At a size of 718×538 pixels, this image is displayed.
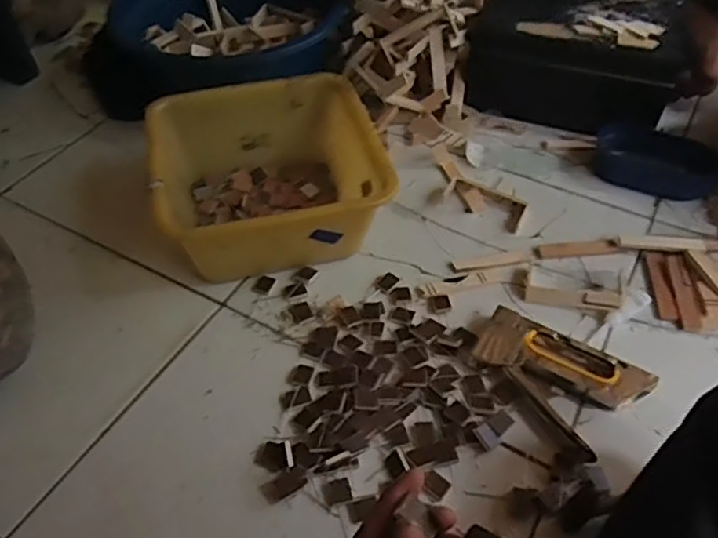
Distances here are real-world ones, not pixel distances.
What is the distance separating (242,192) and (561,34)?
1.610 ft

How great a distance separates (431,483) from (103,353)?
36.5 centimetres

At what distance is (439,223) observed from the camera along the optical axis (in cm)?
82.7

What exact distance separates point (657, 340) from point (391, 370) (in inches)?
11.81

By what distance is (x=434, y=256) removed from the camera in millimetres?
789

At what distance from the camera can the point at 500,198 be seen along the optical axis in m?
0.836

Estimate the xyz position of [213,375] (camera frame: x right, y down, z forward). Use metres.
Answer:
(-0.154, 0.112, 0.660)

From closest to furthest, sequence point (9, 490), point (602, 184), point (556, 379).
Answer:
point (9, 490), point (556, 379), point (602, 184)

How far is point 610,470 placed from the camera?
1.983ft

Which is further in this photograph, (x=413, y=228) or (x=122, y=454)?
(x=413, y=228)

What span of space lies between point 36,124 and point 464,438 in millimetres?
790

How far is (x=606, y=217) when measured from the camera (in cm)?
84.1

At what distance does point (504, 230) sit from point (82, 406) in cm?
53.7

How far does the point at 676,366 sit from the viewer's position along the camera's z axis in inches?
27.79

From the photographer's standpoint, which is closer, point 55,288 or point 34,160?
point 55,288

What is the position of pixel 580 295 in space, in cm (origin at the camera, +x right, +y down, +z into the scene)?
(24.9, 3.0, 73.0)

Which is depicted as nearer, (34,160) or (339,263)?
(339,263)

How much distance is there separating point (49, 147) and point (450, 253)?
0.612m

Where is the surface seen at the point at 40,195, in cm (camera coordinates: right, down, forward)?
(-43.8, -10.1, 84.7)

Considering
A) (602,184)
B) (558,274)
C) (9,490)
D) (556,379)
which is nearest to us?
(9,490)

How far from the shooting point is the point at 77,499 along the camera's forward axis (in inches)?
21.99

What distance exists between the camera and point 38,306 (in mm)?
689

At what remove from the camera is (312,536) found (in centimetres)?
55.3
